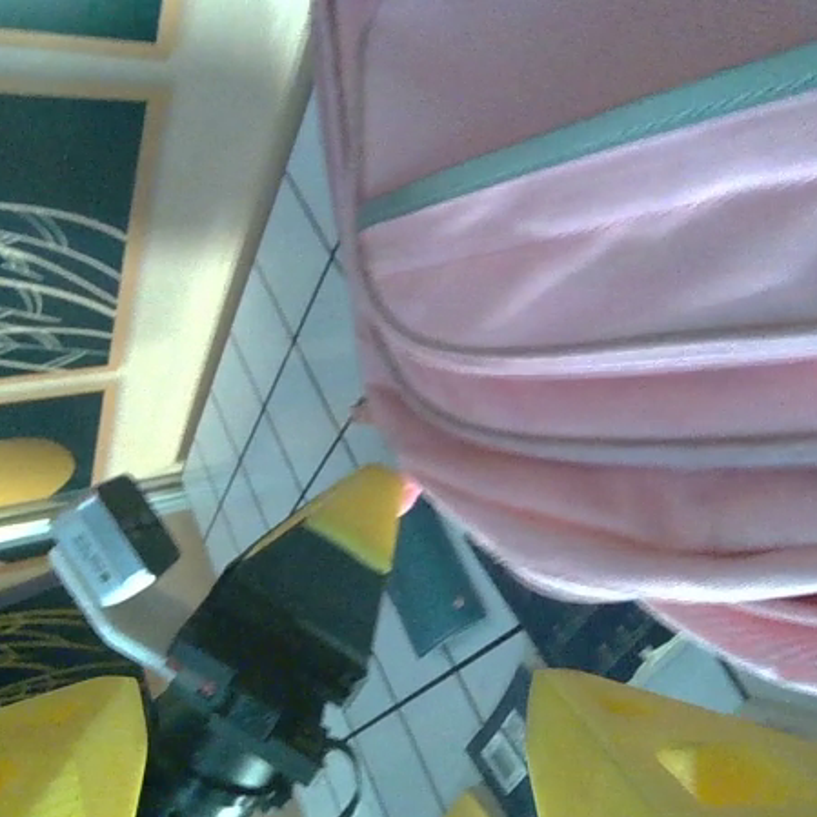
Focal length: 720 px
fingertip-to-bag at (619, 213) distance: 6 inches
